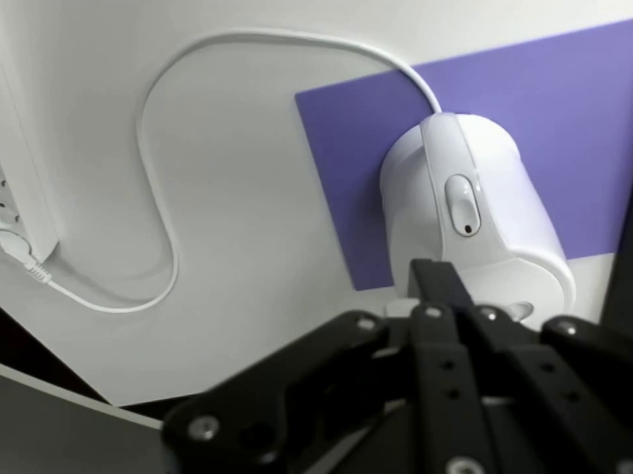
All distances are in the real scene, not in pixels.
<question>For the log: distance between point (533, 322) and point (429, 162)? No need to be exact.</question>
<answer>14 cm</answer>
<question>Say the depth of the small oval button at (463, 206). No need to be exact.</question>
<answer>28 cm</answer>
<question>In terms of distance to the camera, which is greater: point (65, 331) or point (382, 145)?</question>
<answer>point (65, 331)</answer>
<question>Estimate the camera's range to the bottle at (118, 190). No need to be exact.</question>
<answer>I can't see the bottle here.</answer>
